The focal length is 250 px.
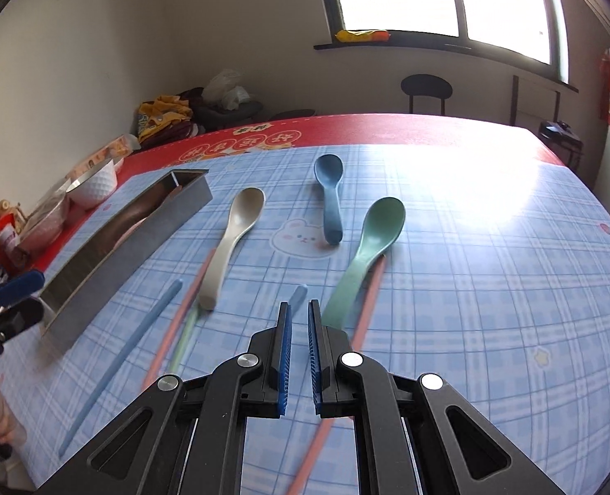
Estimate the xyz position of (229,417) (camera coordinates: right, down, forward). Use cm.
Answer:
(-1.9, 4.4, 5.4)

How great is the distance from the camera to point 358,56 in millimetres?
935

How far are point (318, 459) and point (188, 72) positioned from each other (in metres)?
1.62

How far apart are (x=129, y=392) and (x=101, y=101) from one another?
1.13 m

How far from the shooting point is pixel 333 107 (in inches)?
44.84

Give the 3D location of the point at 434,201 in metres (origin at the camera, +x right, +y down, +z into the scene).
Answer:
(0.140, -0.050, 0.247)

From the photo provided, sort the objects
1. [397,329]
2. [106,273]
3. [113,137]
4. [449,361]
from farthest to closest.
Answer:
1. [113,137]
2. [106,273]
3. [397,329]
4. [449,361]

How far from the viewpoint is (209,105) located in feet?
3.22

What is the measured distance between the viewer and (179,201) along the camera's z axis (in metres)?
0.28

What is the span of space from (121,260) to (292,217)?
0.634ft

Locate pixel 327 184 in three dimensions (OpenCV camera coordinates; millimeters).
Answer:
(25, -69, 276)

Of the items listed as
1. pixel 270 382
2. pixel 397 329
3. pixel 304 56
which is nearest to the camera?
pixel 270 382

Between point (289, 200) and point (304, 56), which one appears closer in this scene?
point (289, 200)

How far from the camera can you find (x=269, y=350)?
8.6 centimetres

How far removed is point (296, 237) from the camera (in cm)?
23.9

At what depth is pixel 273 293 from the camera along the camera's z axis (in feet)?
0.64

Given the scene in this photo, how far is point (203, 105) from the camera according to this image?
3.141 ft

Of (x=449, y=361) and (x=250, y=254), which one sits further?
(x=250, y=254)

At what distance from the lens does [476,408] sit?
10.2 cm

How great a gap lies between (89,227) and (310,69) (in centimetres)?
114.8

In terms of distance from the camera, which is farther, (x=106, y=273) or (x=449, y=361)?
(x=106, y=273)

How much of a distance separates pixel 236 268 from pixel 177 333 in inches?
3.04

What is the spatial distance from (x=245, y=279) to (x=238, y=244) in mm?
48
